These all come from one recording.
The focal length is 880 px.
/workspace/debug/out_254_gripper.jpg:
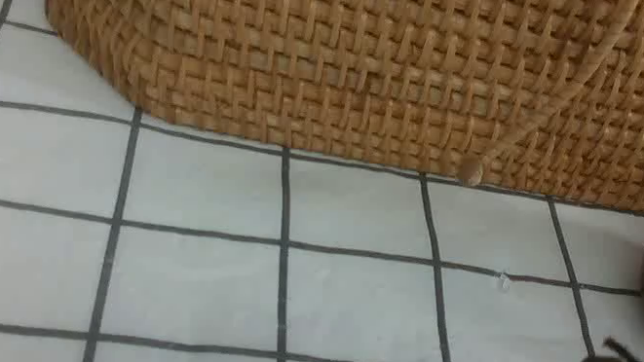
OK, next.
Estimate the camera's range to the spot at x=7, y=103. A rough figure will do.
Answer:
28 centimetres.
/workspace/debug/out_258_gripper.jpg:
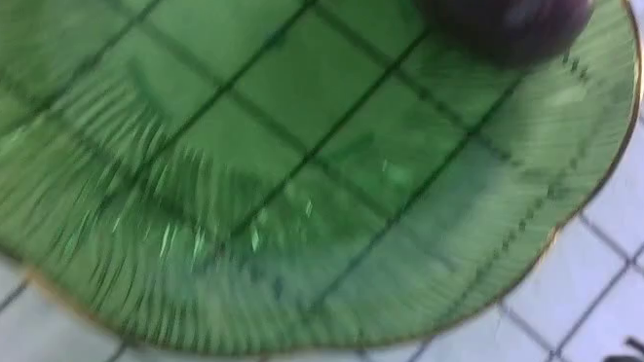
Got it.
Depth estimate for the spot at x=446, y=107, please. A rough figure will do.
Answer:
33 centimetres.
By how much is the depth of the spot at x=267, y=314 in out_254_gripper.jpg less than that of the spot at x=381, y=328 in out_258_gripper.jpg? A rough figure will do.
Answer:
6 centimetres.
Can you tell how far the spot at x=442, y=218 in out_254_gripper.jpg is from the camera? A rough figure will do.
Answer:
29 centimetres.
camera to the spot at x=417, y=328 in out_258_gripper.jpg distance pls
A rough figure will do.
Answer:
30 centimetres.
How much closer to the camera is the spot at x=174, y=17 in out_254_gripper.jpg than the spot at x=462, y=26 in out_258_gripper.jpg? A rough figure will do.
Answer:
6 centimetres.
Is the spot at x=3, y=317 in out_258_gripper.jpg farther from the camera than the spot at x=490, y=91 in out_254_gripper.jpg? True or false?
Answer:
True.
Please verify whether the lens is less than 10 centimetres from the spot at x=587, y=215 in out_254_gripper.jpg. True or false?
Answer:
False.
